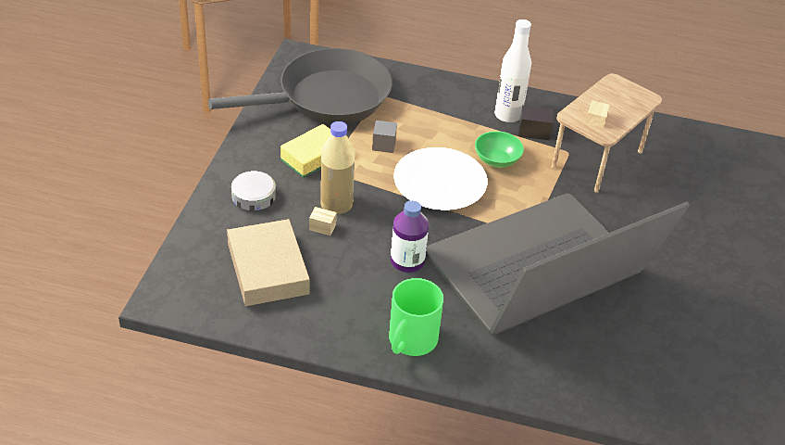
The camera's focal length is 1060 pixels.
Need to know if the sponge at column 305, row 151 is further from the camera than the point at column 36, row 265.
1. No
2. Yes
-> 1. No
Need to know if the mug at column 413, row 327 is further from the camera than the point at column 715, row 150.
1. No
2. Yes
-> 1. No
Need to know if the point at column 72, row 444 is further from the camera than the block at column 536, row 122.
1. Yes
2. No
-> 1. Yes
